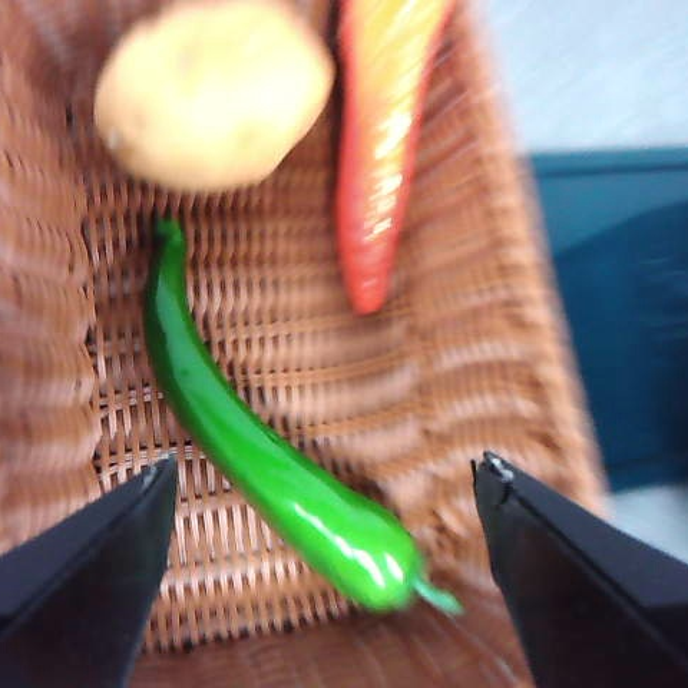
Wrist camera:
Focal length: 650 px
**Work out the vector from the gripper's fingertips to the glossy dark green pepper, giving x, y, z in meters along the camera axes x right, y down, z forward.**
(0.007, 0.036, 0.093)

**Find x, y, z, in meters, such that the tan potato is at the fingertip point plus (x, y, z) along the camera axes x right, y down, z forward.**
(-0.041, -0.114, 0.094)

